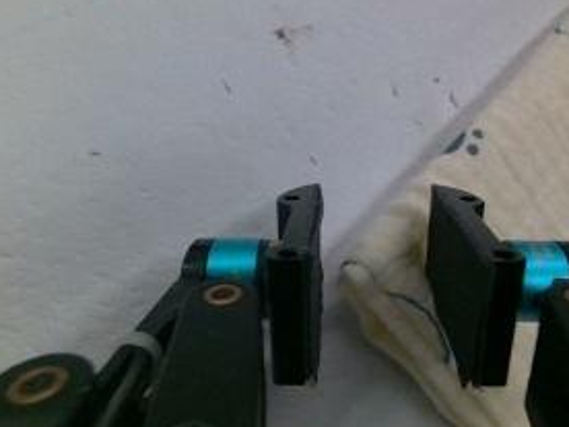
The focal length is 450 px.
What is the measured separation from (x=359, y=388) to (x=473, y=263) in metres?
0.049

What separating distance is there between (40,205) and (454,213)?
0.093 meters

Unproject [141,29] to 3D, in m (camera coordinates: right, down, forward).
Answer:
(-0.041, -0.053, 0.132)

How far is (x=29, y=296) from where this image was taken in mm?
102

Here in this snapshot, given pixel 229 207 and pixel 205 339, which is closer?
pixel 205 339

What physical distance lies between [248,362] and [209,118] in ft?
0.273

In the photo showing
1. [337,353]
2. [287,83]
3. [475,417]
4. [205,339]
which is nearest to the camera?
[205,339]

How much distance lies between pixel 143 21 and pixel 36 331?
3.44 inches

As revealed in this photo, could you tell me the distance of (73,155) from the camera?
0.378 feet

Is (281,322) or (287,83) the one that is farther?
(287,83)

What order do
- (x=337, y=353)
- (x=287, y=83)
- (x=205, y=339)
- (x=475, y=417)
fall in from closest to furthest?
(x=205, y=339) → (x=475, y=417) → (x=337, y=353) → (x=287, y=83)

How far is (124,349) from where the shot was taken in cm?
6.5

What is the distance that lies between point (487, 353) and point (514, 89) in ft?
0.293

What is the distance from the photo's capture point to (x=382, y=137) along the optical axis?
0.133 metres

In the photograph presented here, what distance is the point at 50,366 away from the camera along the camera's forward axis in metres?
0.059

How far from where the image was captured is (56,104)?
0.119 meters

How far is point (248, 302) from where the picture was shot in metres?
0.068

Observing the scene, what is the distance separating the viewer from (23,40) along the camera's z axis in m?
0.124

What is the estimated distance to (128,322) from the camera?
10.4 centimetres

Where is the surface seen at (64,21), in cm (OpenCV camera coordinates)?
(-6.0, -5.3, 12.9)

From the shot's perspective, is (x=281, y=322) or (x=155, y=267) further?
(x=155, y=267)

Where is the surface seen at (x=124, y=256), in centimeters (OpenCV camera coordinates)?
(-3.7, 1.0, 10.9)

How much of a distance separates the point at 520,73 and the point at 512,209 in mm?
54
